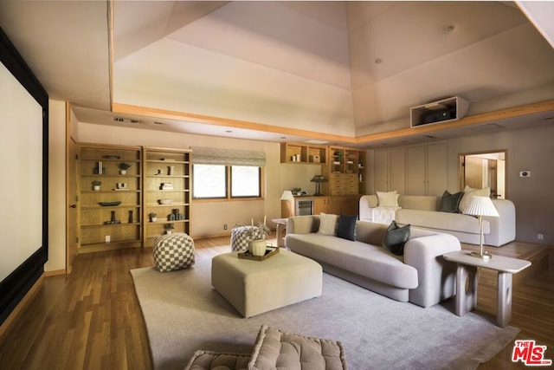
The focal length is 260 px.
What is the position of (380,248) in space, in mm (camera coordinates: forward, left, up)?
(3346, -1324, -809)

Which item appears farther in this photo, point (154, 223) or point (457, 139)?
point (457, 139)

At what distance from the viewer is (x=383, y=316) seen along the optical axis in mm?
2402

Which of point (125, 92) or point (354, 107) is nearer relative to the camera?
point (125, 92)

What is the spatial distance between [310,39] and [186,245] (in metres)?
3.84

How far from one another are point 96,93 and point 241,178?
149 inches

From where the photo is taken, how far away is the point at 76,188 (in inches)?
171

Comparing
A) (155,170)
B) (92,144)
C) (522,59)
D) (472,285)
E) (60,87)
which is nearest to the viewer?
(472,285)

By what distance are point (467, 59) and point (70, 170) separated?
21.0 feet

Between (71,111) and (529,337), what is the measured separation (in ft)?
19.8

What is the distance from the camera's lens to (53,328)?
7.30ft

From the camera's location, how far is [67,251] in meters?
3.61

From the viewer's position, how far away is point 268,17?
380 cm

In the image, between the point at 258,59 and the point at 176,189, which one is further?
the point at 176,189

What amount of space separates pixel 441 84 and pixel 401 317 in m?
4.41

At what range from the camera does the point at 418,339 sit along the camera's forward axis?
6.71ft

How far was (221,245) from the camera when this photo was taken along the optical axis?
208 inches

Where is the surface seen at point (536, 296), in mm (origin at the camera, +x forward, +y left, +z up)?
(2855, -2831, -1220)

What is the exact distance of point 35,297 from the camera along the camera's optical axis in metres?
2.84

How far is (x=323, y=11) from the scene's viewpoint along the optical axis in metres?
3.95

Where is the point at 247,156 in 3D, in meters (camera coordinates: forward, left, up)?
(6.58, 0.75, 0.72)

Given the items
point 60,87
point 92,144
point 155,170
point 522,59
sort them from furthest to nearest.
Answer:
point 155,170, point 92,144, point 522,59, point 60,87

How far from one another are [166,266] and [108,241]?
6.92 feet
